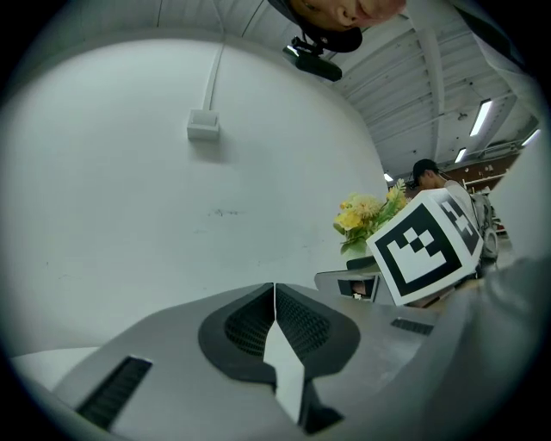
Input: Point x=392, y=201 closer than 46 cm to the lens? Return JSON.
Output: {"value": true}
Input: Point x=249, y=257 closer than 20 cm to the lens? Return JSON.
Output: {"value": false}
Input: Point x=273, y=228 closer than 20 cm to the lens? Return JSON.
Output: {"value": false}
Input: Point x=389, y=170 closer than 200 cm to the lens? Return JSON.
Output: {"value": false}
Input: Point x=204, y=198 closer than 21 cm to the lens? Return JSON.
Output: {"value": false}
Input: Point x=287, y=130 closer than 100 cm to the lens? Return JSON.
Output: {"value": true}
Input: What's the distance to point x=344, y=251 from the camera position, in centimetres? Return JSON.
Output: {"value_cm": 25.6}
Input: Find the distance between point x=249, y=257 and point x=287, y=130. Measure in centimetres. Return JSON.
Output: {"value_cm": 53.7}
